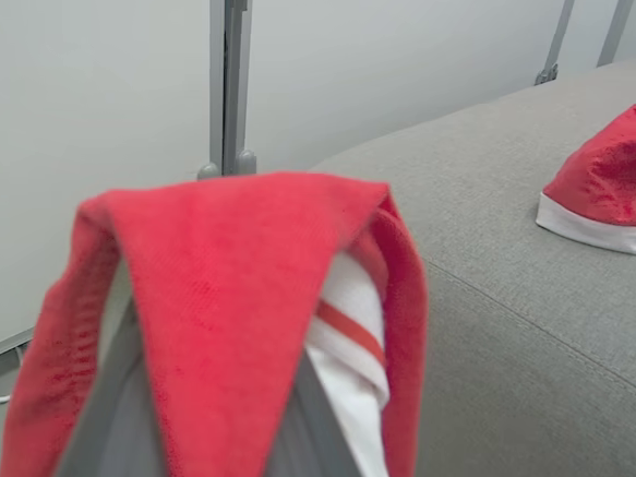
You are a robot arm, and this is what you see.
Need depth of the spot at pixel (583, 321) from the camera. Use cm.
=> I'd estimate 42.9 cm.
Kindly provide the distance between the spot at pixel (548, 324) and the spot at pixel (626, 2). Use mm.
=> It's about 1284 mm.
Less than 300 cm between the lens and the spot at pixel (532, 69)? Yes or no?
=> Yes.
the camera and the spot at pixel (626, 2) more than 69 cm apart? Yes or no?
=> Yes.
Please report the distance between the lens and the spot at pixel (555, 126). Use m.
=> Depth: 0.697 m.
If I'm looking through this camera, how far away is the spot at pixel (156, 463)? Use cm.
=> Close to 6.0 cm.
